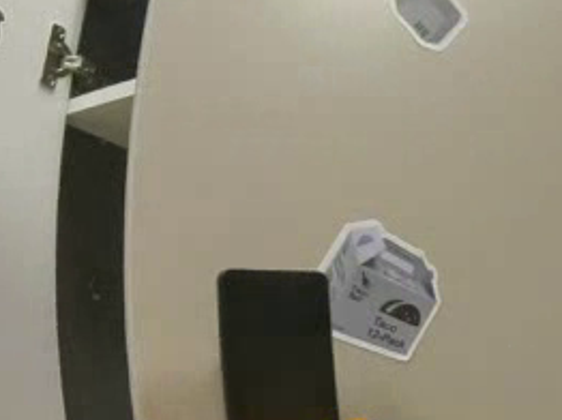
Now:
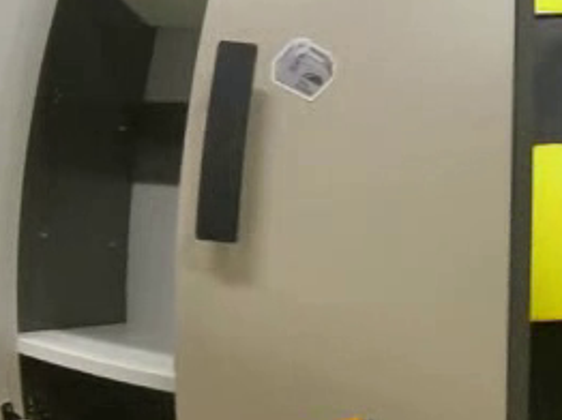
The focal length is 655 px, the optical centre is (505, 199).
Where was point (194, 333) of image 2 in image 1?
out of view
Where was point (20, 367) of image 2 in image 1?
out of view
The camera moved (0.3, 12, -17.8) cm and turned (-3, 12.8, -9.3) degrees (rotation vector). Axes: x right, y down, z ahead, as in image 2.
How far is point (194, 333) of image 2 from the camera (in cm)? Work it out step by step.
Same point in image 1: out of view, so can't triangulate
Depth by eye ≈ 42.4 cm
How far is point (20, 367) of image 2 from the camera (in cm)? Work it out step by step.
Same point in image 1: out of view, so can't triangulate
Depth by eye ≈ 51.7 cm
